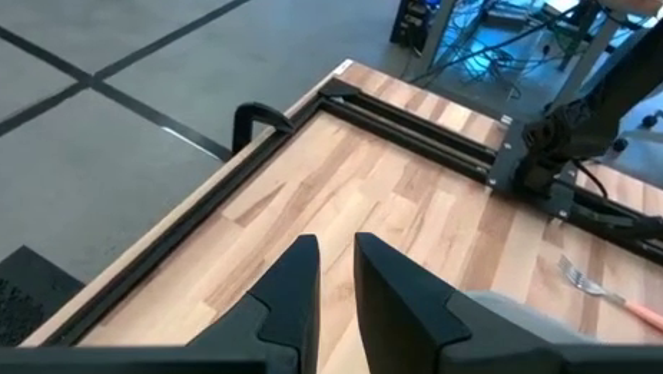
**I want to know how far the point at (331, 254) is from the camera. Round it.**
24 in

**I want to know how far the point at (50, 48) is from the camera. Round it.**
90 in

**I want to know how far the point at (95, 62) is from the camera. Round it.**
89 in

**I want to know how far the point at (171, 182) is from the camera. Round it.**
70 in

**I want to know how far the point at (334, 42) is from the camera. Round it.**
111 in

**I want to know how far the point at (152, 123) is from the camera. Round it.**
79 in

